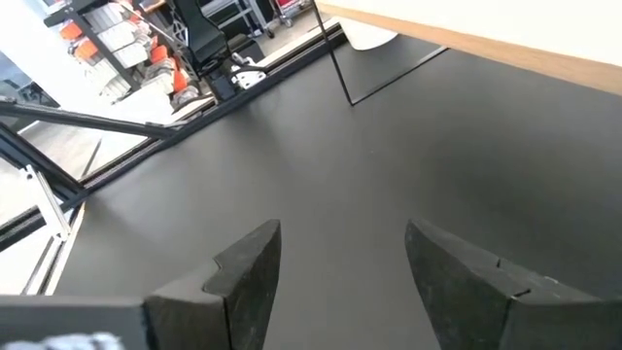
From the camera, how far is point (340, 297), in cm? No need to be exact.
25 cm

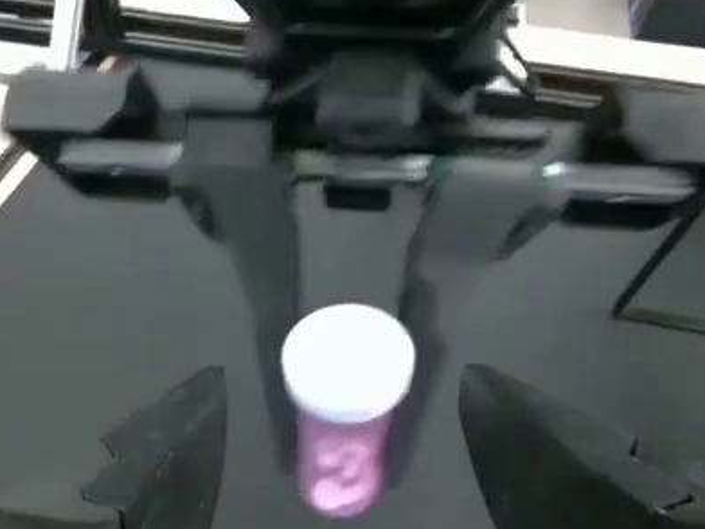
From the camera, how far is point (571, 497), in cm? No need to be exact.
7 cm

